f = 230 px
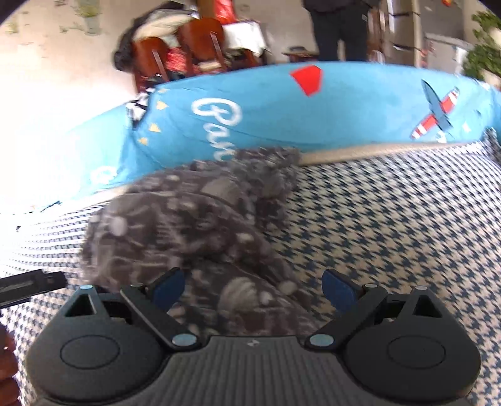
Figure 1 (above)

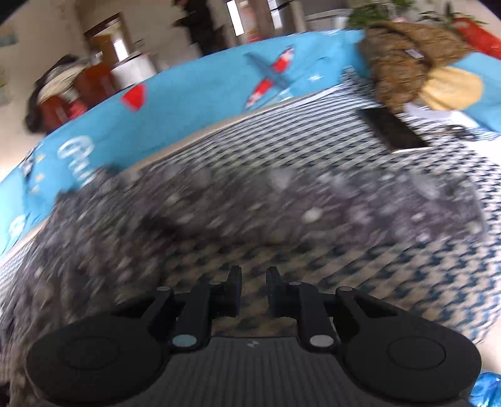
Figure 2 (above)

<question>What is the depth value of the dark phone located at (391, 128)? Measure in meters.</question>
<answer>0.321</answer>
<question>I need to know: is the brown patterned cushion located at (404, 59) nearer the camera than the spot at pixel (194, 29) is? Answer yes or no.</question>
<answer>yes</answer>
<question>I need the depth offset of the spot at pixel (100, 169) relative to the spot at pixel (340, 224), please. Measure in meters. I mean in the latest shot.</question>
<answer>0.157</answer>
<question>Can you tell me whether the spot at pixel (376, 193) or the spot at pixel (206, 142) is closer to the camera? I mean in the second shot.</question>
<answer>spot at pixel (376, 193)</answer>
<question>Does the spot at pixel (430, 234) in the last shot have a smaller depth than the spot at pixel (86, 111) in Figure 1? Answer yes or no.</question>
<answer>yes</answer>
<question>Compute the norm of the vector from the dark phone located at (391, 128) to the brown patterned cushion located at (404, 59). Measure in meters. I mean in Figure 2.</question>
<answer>0.155</answer>
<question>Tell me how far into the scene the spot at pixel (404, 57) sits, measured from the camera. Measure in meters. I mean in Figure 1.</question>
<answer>1.463</answer>
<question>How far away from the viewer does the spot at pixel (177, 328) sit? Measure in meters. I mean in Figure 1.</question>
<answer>0.062</answer>
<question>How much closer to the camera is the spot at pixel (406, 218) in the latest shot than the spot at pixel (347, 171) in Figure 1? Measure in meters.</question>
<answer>0.158</answer>
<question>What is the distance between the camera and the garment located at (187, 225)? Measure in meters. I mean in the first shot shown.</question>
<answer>0.182</answer>
